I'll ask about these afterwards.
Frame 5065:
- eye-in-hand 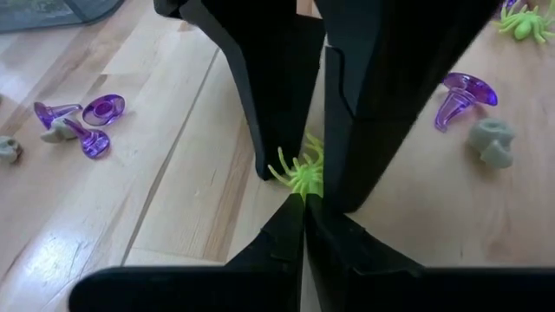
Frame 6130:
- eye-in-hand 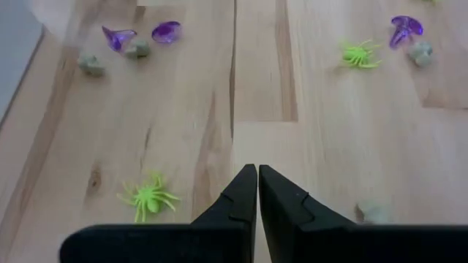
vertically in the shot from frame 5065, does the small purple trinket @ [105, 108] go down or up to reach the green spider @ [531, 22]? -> up
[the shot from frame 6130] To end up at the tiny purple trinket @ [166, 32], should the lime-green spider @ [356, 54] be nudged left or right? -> left
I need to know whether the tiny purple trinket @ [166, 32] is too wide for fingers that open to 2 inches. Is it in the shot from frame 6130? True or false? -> false
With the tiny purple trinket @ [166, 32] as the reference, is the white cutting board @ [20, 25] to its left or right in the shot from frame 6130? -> left
